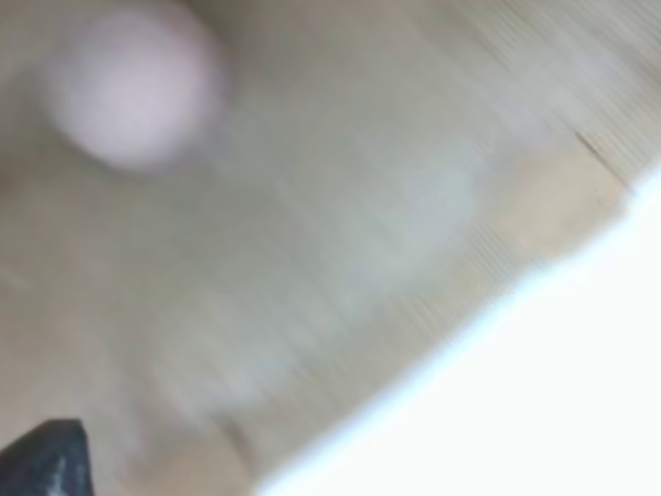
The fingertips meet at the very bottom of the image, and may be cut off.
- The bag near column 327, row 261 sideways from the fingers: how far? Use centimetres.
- 1.4 centimetres left.
